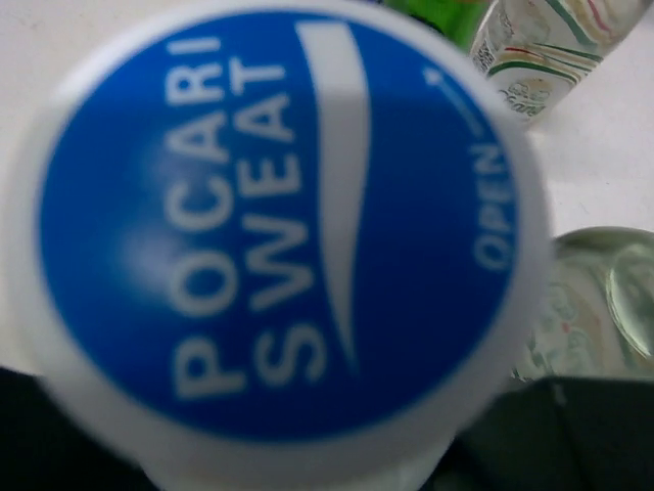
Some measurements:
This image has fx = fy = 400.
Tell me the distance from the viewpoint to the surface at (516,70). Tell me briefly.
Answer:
Its depth is about 21.8 cm.
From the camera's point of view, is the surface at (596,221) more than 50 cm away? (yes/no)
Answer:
No.
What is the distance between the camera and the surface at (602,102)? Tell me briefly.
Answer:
Roughly 32.6 cm.
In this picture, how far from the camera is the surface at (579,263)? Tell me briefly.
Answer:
Depth: 13.5 cm.
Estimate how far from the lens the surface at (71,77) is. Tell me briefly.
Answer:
It's about 25.4 cm away.
